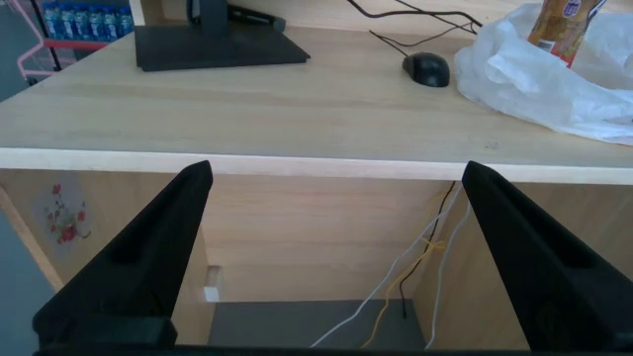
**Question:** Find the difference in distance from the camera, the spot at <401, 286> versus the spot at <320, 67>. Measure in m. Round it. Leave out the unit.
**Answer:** 0.69

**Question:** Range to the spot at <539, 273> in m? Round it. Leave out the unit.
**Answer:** 0.09

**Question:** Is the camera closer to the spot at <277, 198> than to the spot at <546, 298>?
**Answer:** no

